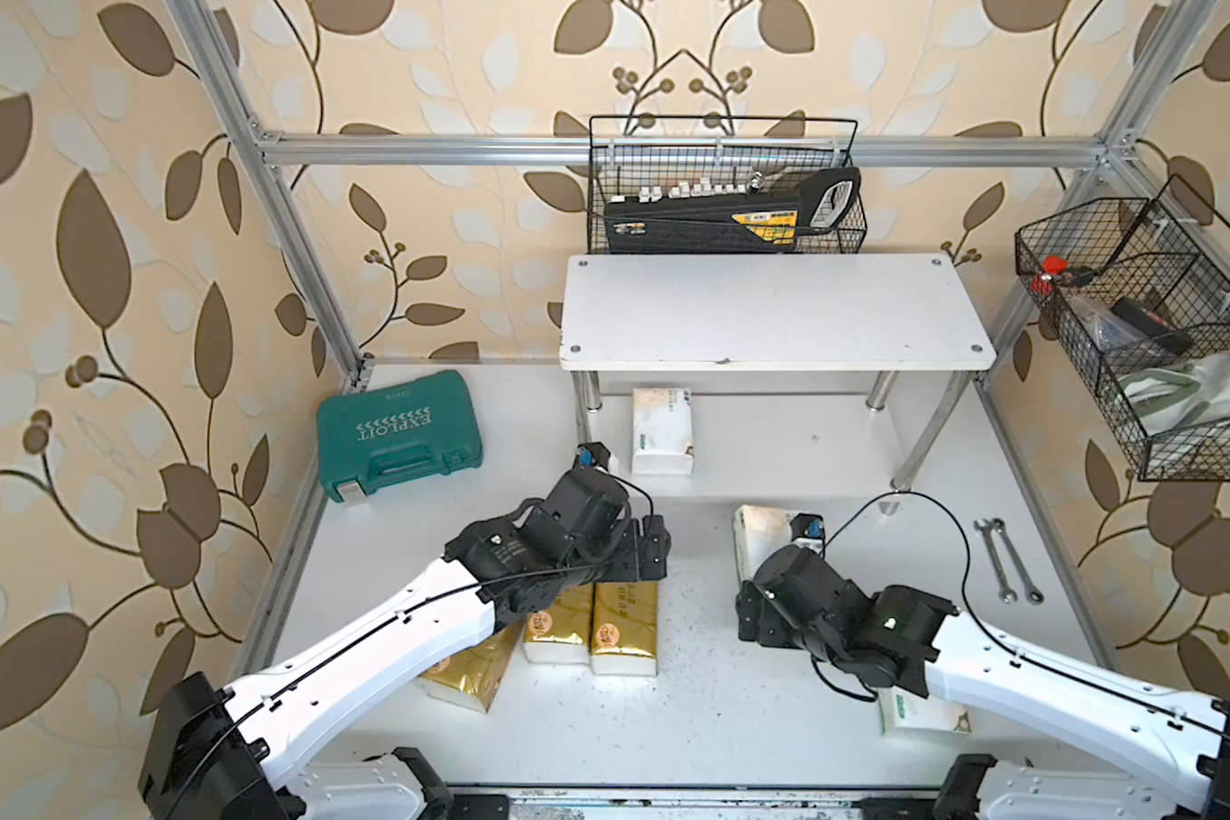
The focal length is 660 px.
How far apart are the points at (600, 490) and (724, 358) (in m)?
0.26
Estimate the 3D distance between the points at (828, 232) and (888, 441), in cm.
34.1
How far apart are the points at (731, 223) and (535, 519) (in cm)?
46.9
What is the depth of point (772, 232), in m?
0.85
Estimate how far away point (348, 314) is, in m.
1.20
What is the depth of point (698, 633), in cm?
91.1
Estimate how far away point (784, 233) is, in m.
0.85
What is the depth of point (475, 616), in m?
0.50
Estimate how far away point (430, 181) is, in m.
0.99
